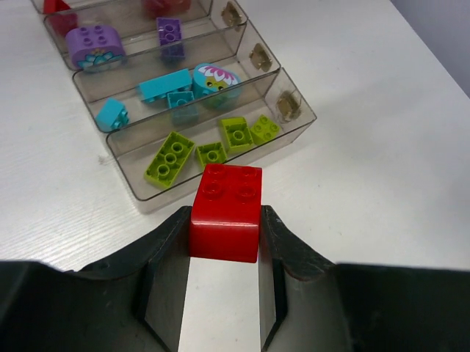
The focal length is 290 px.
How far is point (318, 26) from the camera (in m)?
0.492
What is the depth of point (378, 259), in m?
0.372
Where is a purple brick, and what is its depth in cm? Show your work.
Position in the image: (93, 45)
Edges: (68, 51), (119, 38)
Span in pixels = √((119 − 68)² + (51 − 38)²) = 53 px
Actual span ≈ 6.0 cm
Depth = focal length × actual span / span in pixels = 290 × 6.0 / 53 = 32.8 cm
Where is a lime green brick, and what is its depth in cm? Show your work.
Position in the image: (170, 159)
Edges: (154, 185), (184, 136)
Span in pixels = √((184 − 154)² + (185 − 136)²) = 57 px
Actual span ≈ 6.7 cm
Depth = focal length × actual span / span in pixels = 290 × 6.7 / 57 = 34.1 cm
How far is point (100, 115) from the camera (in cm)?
30.9
